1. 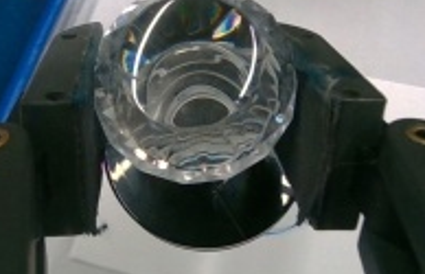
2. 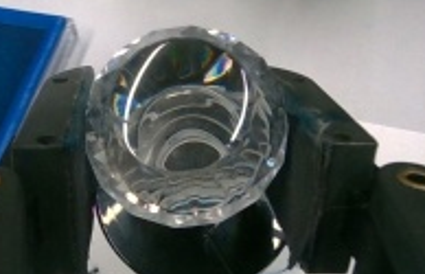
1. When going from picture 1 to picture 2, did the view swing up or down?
up
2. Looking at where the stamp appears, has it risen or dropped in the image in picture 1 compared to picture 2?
risen
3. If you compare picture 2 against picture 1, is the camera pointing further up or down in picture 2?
up
